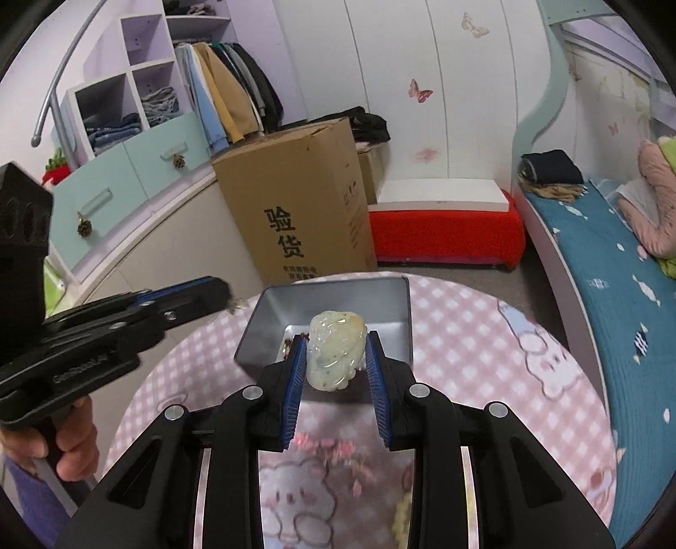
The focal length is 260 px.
**Question:** What's the distance to the brown cardboard box located at <296, 203> from the camera position? (in inches) No need to be exact. Say it as you would aloud.
**Answer:** thirty-three inches

**Question:** Is the camera more than 20 inches away from the pink-and-white checked tablecloth located at <456, 321>? (Y/N)
**Answer:** N

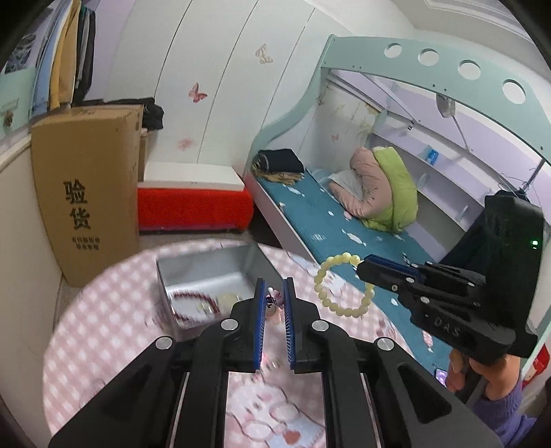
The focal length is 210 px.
**Question:** What's the distance to the open silver metal box located at <207, 269> from the camera position? (in inches) No need to be exact. Say it as you would aloud.
**Answer:** eleven inches

**Question:** Is the camera more than 29 inches away from point <386, 82>? (Y/N)
**Answer:** Y

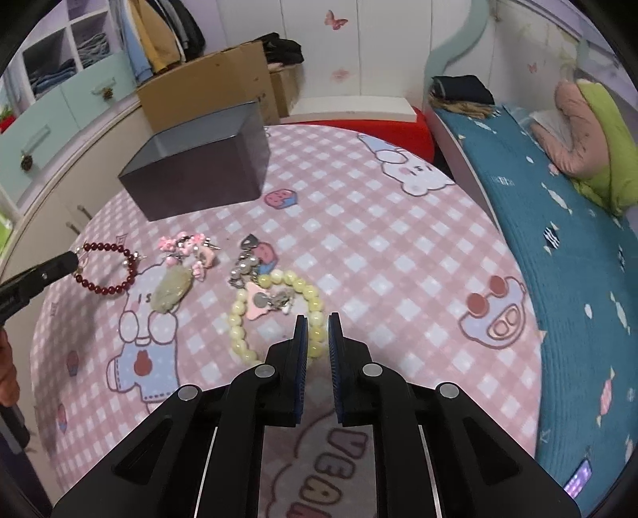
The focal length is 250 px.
**Question:** What's the distance to point <377, 134> from the camera position? (in inches) No need to be exact. Say it as you would aloud.
**Answer:** forty-two inches

**Question:** Is the camera more than 22 inches away from point <160, 123>? (Y/N)
**Answer:** Y

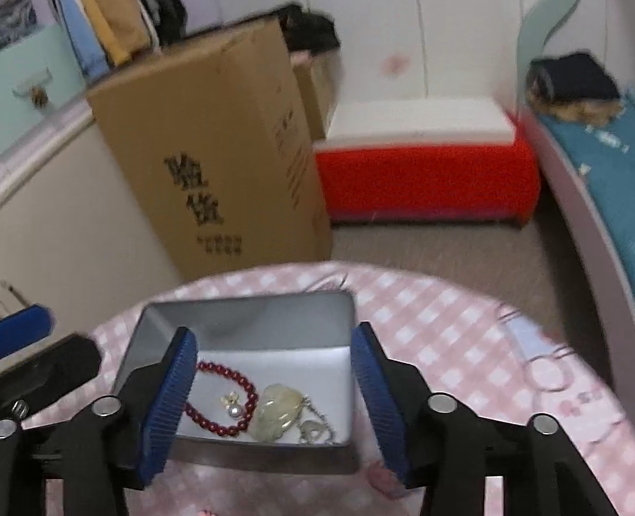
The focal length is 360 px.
**Question:** What's the distance to the round pink checked table located at <464, 345> from the camera position? (in inches) No need to be exact. Say it as you would aloud.
**Answer:** nine inches

**Question:** Is the camera more than 6.8 inches away from the open silver tin located at <248, 313>? (Y/N)
**Answer:** Y

